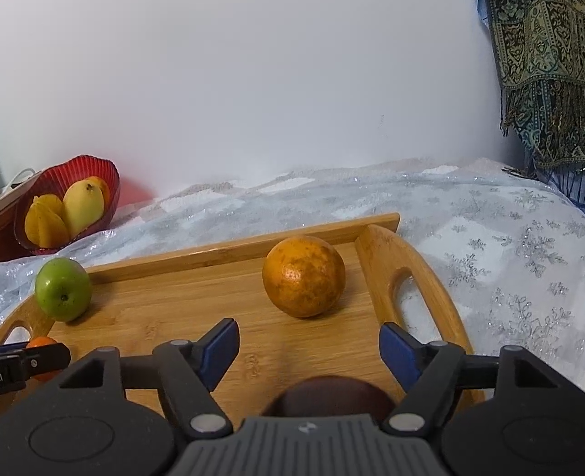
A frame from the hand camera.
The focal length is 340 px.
Relative to the camera, the tray at pixel (x=176, y=317) sits at a depth of 25.0 centimeters.
From the lens, the orange at pixel (x=304, y=276) is about 20.1 centimeters away.
The depth of the spot at pixel (x=168, y=74) is 53.0 centimeters.
The spot at pixel (x=98, y=239) lies at roughly 41.6 centimeters from the camera.
The apple at pixel (x=63, y=288) appears at a camera distance of 24.6 centimeters.
Of the spot at pixel (x=52, y=121) and the spot at pixel (x=492, y=43), the camera is farther from the spot at pixel (x=52, y=121).
The 3D distance between the apple at pixel (x=63, y=288) and the spot at pixel (x=52, y=121) comes to 53.1 centimeters.
